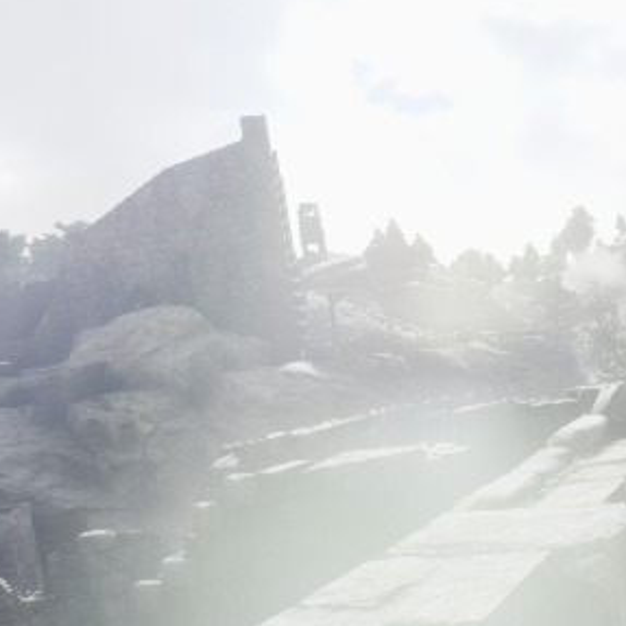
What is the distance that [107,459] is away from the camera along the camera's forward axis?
89.7 feet

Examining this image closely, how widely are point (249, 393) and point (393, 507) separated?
68.3 ft

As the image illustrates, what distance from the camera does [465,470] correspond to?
7775 mm

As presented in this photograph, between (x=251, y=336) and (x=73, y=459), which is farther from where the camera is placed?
(x=251, y=336)

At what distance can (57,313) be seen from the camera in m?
37.9

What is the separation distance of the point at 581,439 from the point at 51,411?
3005cm

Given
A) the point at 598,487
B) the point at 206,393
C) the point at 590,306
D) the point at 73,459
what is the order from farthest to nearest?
the point at 590,306 → the point at 206,393 → the point at 73,459 → the point at 598,487

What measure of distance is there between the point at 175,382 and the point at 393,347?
1123cm

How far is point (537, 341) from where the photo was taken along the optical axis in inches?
1514

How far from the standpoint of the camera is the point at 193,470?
2828cm

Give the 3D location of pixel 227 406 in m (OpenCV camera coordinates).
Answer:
(-3.21, 3.88, 29.07)

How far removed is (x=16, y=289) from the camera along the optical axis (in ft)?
141

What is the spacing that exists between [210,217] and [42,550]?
59.9 feet

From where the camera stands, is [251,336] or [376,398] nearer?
[376,398]

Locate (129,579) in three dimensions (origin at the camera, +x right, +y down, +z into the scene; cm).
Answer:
(-284, 431, 1167)

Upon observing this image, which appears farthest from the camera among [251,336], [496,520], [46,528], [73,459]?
[251,336]

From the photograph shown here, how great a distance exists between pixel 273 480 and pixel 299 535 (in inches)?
31.8

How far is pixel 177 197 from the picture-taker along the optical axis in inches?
1514

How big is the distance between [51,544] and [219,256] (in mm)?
16523

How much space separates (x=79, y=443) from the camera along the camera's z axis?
1150 inches

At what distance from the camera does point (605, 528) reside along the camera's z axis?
1.93 m

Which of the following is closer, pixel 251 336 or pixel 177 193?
pixel 251 336

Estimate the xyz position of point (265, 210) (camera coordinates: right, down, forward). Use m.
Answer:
(-2.18, -5.15, 37.96)
